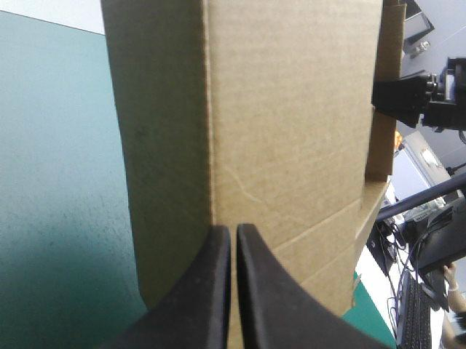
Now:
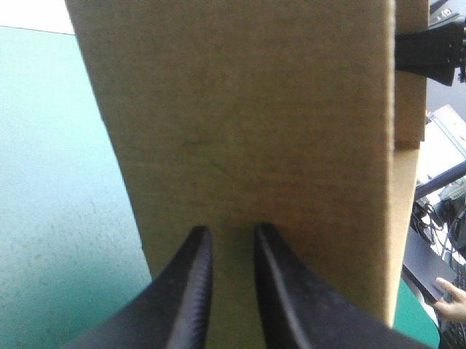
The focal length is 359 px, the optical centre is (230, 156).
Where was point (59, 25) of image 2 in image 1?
[76, 20]
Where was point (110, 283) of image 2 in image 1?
[114, 274]
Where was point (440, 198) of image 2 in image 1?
[405, 219]
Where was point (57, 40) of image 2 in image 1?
[74, 35]
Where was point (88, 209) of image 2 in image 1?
[97, 202]
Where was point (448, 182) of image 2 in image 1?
[413, 206]
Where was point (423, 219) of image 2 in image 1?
[388, 237]
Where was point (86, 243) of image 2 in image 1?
[94, 235]
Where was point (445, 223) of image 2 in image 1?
[407, 243]
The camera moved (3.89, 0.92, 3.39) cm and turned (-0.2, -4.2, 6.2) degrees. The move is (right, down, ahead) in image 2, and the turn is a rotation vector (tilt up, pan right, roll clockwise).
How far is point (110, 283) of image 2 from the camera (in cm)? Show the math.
Same point in image 1: (114, 274)
Lens distortion: small
With the camera's turn undone = (114, 274) rotated by (0.2, 4.2, -6.2) degrees = (155, 281)
Disparity in x = 155 - 110 = 45 px
Pixels from centre = 155 - 230 = -75 px
Depth = (focal length × move right - pixels from centre × move ahead) / disparity = (359 × 3.89 - (-75) × 3.39) / 45 = (1396.51 - (-254.25)) / 45 = 1650.76 / 45 = 36.7 cm
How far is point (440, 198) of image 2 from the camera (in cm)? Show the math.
Same point in image 1: (405, 219)
Lens distortion: small
With the camera's turn undone = (405, 219) rotated by (0.2, 4.2, -6.2) degrees = (445, 199)
Disparity in x = 445 - 440 = 5 px, too small to triangulate
Depth by eye ≈ 156.0 cm
